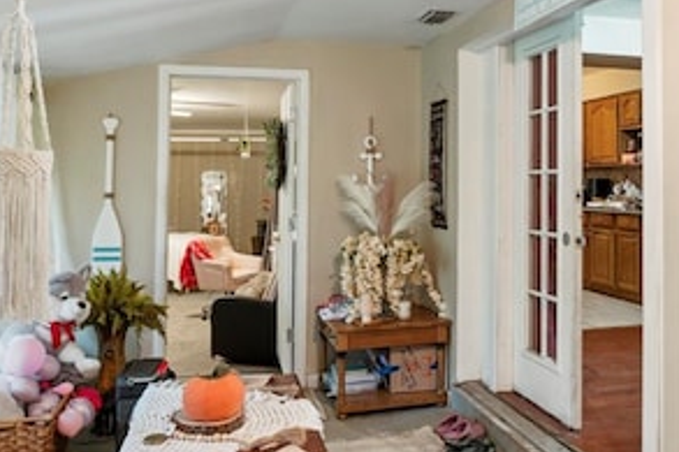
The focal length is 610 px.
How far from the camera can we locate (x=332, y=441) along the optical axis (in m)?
3.10

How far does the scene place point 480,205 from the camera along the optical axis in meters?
3.47

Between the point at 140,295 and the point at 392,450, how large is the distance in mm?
1564

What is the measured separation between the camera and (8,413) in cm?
256

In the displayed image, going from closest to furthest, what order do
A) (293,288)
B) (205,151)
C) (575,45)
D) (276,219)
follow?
(575,45) → (293,288) → (276,219) → (205,151)

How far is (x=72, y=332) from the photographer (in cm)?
325

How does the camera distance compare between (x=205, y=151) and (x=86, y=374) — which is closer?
(x=86, y=374)

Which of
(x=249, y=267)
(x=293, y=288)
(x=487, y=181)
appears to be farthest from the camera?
(x=249, y=267)

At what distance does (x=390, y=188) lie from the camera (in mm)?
4082

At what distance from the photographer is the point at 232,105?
6.26 metres

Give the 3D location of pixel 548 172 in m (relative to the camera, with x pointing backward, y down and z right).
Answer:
(-3.00, -0.27, 1.07)

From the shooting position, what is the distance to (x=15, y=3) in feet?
7.15

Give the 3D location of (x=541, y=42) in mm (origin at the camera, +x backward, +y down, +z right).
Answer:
(-3028, -932, 1040)

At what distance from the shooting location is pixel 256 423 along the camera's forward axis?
2.02m

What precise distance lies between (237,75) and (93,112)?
901 millimetres

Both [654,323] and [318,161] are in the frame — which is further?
[318,161]

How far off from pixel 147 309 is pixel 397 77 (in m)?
2.15

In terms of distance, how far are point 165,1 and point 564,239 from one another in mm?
2081

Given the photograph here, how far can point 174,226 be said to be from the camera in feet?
29.6

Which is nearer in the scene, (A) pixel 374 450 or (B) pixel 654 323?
(B) pixel 654 323

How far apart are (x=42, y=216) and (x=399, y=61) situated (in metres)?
2.74

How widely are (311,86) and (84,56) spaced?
1.32 m

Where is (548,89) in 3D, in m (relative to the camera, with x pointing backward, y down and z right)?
(-3.00, -0.69, 1.07)
